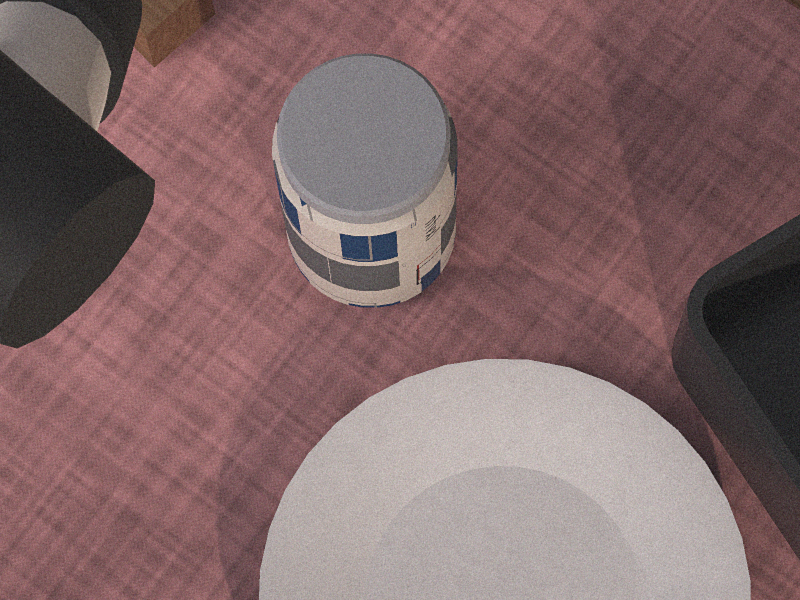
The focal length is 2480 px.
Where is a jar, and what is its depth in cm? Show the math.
Pixel: (367, 179)
Edge pixels: (276, 180), (456, 180)
Size in the image = 456 - 276 = 180 px
Real size ≈ 8.2 cm
Distance = focal length × real size / size in the image = 2480 × 8.2 / 180 = 113.0 cm
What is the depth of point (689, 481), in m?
1.196
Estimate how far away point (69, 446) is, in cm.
122.4
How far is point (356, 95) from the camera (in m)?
1.121
